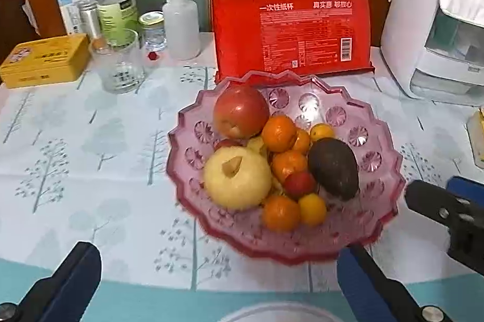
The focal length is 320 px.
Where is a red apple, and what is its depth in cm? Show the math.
Pixel: (240, 110)
Edges: (213, 112), (269, 112)
Span in pixels = 269 − 213 = 56 px
True span ≈ 6.8 cm
Depth = focal length × true span ÷ span in pixels = 320 × 6.8 ÷ 56 = 38.9 cm
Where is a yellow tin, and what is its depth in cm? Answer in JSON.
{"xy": [44, 59], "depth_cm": 52.5}
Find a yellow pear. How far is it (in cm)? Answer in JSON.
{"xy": [236, 177], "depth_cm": 31.6}
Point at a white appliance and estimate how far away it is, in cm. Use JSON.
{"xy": [461, 32], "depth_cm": 37.6}
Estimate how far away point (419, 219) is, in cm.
36.0
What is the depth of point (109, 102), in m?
0.508
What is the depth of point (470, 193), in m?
0.164
